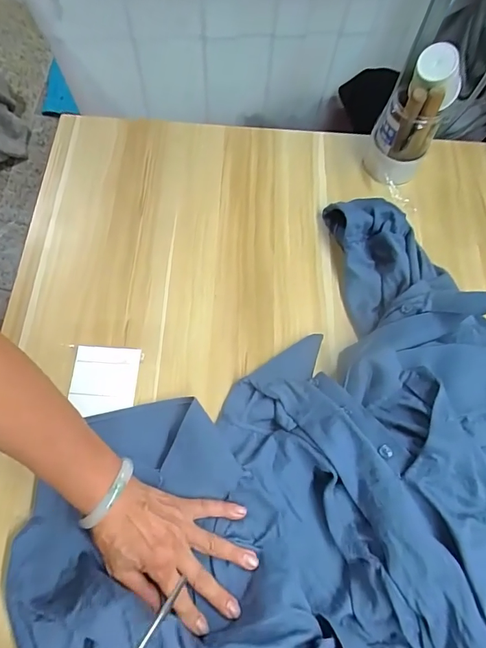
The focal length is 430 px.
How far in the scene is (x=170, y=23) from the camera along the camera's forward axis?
2.724 feet

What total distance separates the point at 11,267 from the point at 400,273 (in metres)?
1.234

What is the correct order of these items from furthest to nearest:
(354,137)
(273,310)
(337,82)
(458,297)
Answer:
(337,82) → (354,137) → (273,310) → (458,297)

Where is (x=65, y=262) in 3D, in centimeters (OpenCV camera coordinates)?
(-23.9, -8.3, 57.6)

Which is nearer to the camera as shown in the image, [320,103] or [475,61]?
[475,61]

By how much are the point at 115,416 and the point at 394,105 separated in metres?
0.563

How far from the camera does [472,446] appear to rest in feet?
1.354

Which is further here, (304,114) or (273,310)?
(304,114)

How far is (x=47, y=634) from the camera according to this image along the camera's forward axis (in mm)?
391

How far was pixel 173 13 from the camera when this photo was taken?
81.1cm

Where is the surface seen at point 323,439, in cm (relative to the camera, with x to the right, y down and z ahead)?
(8.5, 12.1, 45.0)

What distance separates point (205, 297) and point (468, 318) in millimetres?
322

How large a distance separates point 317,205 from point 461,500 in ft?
1.406

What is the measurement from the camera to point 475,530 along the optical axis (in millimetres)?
392

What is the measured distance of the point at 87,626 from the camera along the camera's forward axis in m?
0.377

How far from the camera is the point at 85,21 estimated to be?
77.5 cm

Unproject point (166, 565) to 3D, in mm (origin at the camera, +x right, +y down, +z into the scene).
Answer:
(-71, 223, 397)

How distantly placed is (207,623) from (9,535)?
22.2 cm

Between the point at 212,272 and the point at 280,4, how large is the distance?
0.628 meters

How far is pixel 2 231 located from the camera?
1.379 metres

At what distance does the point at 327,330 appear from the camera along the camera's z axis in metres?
0.550

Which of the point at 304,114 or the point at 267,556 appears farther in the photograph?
the point at 304,114

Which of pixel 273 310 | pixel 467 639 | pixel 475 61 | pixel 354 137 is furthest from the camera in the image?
pixel 475 61
